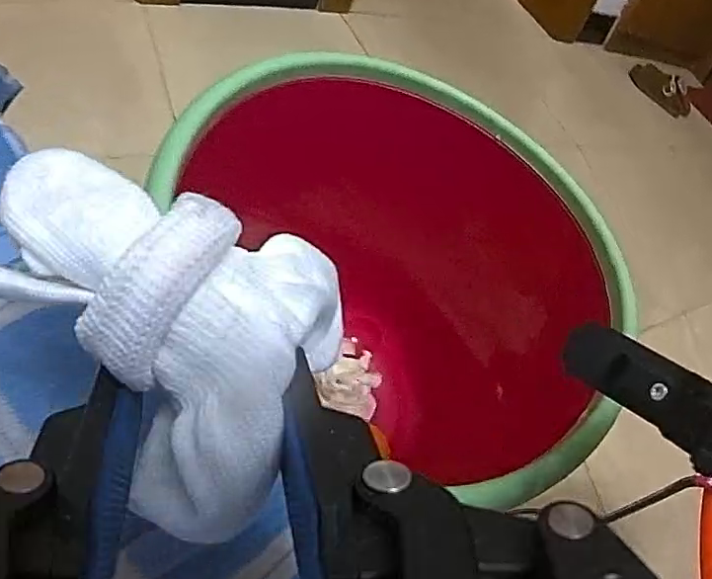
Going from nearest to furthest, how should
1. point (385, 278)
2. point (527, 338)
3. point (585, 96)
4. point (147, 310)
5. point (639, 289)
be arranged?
point (147, 310) < point (527, 338) < point (385, 278) < point (639, 289) < point (585, 96)

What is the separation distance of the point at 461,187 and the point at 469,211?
0.69 inches

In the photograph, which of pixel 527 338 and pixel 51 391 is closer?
pixel 51 391

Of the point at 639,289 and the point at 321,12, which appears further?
the point at 321,12

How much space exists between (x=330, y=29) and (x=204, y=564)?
4.548 ft

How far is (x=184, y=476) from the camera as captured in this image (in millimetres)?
100

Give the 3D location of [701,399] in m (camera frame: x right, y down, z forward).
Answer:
(0.090, 0.030, 0.137)

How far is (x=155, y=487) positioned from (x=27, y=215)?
57 mm

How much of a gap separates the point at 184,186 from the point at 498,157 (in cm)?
19.2

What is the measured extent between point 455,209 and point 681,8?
2.142m

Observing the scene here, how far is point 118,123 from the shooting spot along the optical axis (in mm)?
964

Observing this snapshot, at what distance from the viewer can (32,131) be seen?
0.883 meters

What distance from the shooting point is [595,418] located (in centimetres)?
24.8

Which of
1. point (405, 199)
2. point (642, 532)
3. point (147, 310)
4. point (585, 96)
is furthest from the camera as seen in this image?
point (585, 96)

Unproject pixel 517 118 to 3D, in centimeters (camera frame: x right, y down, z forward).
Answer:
(41.5, -40.6, 143.5)

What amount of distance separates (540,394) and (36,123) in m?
0.918

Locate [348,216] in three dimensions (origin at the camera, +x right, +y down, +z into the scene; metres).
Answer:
(-0.005, -0.050, 0.424)

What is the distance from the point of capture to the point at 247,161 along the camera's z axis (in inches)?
12.95

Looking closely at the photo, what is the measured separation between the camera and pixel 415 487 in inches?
3.29

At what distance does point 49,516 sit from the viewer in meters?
0.068

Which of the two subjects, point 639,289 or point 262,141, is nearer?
point 262,141

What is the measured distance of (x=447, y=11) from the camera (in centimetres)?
164.9

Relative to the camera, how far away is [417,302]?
1.537 feet
